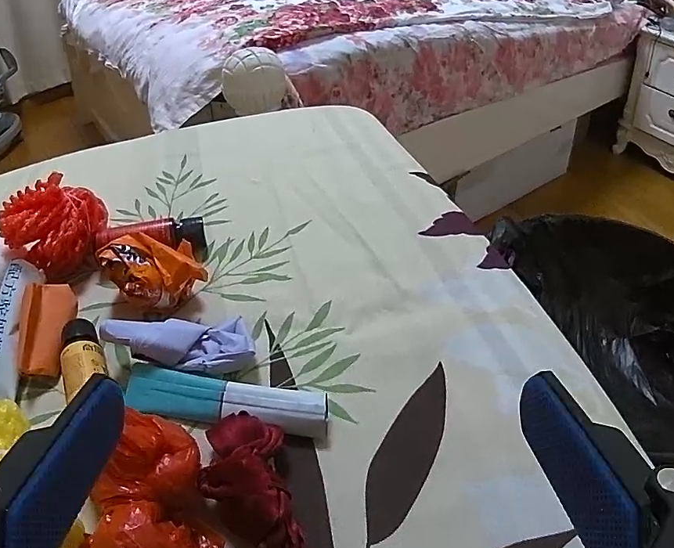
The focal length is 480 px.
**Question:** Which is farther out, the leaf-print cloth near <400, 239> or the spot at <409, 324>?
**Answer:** The leaf-print cloth near <400, 239>.

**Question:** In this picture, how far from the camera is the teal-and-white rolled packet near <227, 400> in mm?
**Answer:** 198 millimeters.

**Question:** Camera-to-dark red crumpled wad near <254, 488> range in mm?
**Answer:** 155 millimeters.

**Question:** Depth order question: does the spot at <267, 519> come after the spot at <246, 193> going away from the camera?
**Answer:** No.

